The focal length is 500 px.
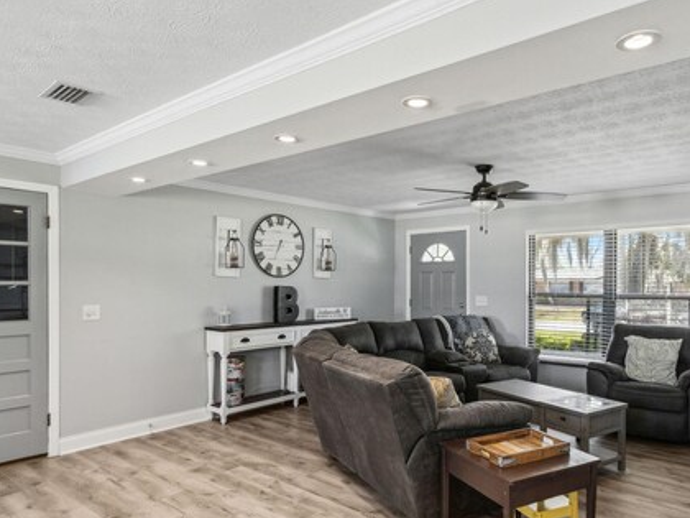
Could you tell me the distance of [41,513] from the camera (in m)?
3.19

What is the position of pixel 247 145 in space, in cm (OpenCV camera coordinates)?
(-54, -64, 304)

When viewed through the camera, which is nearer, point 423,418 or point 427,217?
point 423,418

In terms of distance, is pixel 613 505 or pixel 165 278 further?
pixel 165 278

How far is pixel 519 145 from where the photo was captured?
12.1 feet

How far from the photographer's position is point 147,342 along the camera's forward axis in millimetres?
4911

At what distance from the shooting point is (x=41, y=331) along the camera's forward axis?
14.1 ft

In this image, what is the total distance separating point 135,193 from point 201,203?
754 millimetres

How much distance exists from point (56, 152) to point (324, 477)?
10.8 feet

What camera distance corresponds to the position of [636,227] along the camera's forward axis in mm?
5120

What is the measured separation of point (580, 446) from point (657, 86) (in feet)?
7.76

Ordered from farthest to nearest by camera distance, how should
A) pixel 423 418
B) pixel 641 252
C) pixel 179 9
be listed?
1. pixel 641 252
2. pixel 423 418
3. pixel 179 9

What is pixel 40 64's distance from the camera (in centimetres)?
268

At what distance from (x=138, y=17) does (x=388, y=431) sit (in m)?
2.20

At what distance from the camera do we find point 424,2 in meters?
1.84

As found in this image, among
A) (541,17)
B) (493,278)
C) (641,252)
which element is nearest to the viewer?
(541,17)

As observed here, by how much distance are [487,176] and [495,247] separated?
178cm

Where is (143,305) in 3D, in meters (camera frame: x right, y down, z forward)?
(-1.84, 0.44, 4.91)

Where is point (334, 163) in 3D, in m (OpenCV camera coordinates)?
(-0.07, -0.82, 4.52)

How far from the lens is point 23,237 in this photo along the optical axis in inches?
169

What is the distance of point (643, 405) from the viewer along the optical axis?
4.00 metres

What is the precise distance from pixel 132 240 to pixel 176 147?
78.2 inches

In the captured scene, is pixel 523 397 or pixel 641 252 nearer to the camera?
pixel 523 397
